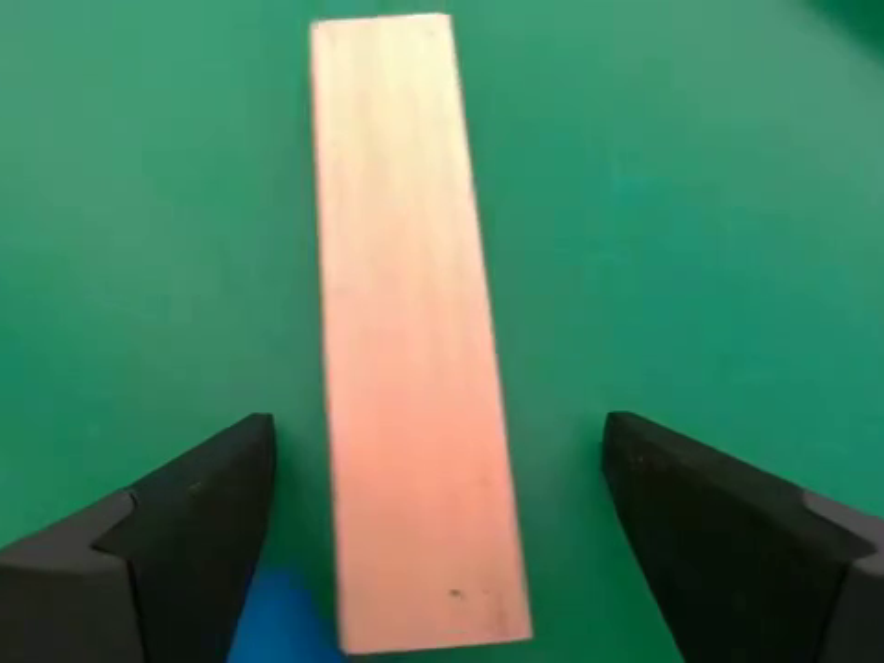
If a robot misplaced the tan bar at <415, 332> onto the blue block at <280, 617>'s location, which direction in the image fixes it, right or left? right
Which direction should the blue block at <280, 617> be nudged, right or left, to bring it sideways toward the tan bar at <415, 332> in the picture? right
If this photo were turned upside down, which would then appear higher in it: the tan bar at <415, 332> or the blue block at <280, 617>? the blue block
